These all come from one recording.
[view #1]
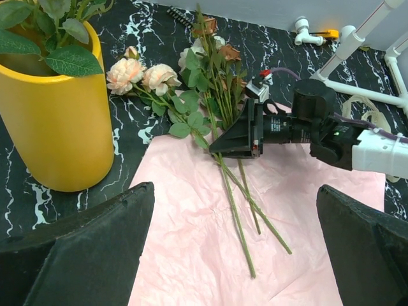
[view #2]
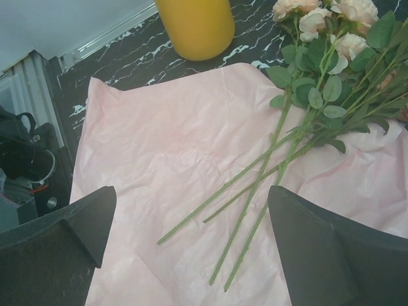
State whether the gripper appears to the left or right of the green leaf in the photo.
left
